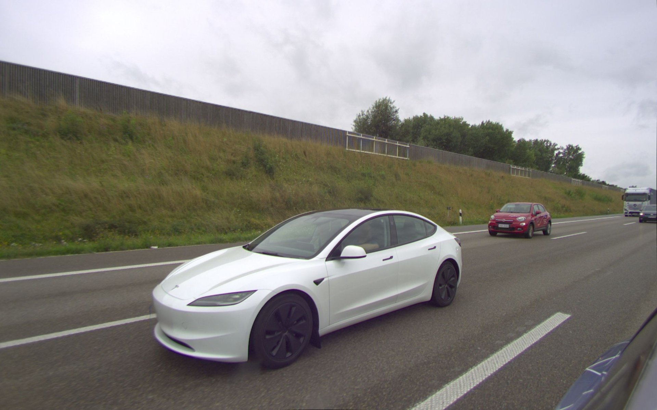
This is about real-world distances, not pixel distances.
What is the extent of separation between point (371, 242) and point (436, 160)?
141 feet

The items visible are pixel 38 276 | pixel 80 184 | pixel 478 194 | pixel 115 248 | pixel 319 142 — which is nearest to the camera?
pixel 38 276

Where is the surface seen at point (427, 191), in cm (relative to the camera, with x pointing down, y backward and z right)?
(-87, -3249, 988)

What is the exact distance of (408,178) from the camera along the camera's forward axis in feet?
108

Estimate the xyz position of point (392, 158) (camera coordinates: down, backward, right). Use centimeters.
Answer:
(-437, -3600, 724)

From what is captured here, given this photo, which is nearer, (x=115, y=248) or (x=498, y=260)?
(x=498, y=260)

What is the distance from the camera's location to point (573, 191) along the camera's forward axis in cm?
6820

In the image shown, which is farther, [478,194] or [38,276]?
[478,194]

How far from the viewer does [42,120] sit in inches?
653

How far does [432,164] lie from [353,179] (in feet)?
52.3

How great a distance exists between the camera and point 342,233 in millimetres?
5461

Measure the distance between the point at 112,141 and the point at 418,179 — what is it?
26.2 m

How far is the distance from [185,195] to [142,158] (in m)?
3.81

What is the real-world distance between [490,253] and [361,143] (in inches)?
1029

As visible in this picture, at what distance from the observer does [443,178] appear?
125 feet

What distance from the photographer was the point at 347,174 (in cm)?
2825

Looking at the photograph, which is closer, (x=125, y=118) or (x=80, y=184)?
(x=80, y=184)

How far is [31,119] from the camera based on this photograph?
1637 cm

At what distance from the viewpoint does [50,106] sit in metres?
17.9

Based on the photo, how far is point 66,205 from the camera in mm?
13343

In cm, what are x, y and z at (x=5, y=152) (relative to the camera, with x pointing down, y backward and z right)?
(-197, -1427, -1337)

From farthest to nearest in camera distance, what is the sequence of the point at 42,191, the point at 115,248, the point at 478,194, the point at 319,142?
1. the point at 478,194
2. the point at 319,142
3. the point at 42,191
4. the point at 115,248

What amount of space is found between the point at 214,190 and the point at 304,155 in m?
10.4
